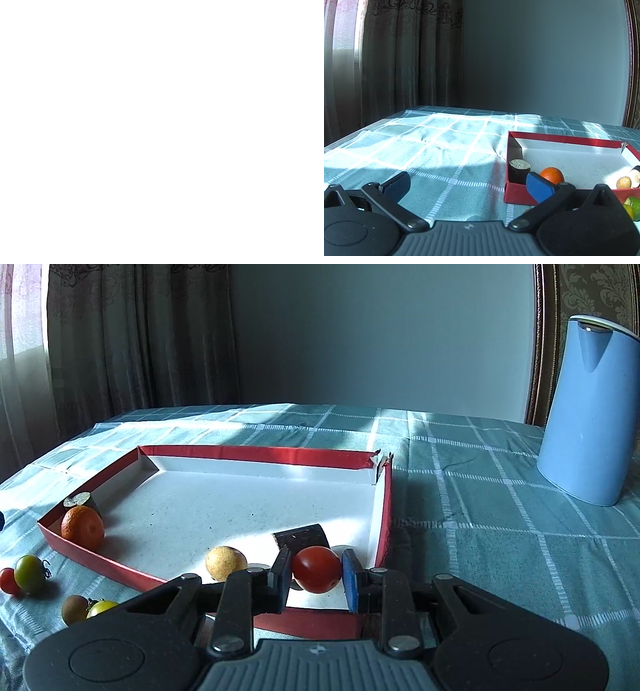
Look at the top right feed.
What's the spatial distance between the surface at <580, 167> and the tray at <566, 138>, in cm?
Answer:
8.6
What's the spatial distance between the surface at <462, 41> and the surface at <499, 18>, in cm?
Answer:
34.8
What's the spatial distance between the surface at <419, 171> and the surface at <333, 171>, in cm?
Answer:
16.3
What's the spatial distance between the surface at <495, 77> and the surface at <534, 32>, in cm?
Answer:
45.3
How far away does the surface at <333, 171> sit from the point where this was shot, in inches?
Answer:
8.7
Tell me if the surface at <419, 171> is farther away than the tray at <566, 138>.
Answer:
no
